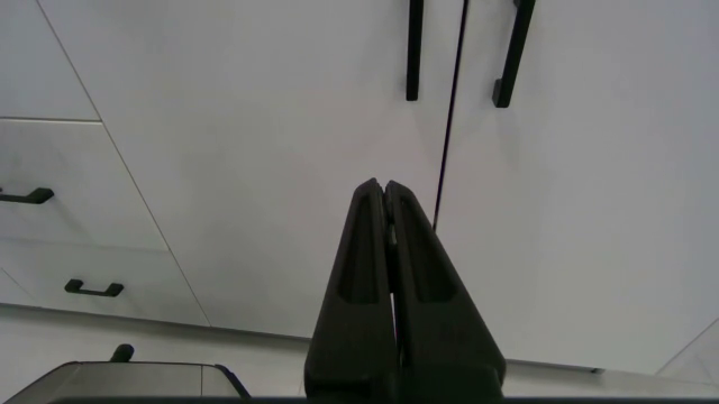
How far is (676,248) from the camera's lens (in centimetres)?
44.4

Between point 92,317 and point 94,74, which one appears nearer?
point 94,74

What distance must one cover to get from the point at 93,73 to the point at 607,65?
50.4 cm

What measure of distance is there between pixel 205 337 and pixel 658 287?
777mm

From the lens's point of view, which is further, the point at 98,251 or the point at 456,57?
the point at 98,251

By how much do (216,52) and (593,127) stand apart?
1.235ft

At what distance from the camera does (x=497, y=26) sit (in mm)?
308

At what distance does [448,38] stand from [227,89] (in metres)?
0.222

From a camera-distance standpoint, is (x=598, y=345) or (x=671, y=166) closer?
(x=671, y=166)

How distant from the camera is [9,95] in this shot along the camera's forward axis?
1.350 ft

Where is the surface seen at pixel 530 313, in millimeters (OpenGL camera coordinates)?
(267, -169, -560)

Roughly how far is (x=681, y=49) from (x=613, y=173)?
128 mm

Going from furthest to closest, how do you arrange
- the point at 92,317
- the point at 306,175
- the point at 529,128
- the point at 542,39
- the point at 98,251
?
the point at 92,317, the point at 98,251, the point at 306,175, the point at 529,128, the point at 542,39

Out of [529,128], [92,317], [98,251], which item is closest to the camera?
[529,128]

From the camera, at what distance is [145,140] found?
428 millimetres

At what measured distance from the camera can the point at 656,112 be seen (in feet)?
1.114

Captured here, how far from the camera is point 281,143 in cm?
40.8

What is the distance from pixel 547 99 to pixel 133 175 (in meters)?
0.492

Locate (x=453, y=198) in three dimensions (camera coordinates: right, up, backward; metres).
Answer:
(0.113, 0.007, -0.432)

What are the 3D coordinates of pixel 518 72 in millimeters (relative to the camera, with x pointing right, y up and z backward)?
(147, 121, -330)

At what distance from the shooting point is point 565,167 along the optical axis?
1.276ft

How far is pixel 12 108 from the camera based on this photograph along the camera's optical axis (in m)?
0.422

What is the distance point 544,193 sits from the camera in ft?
1.355
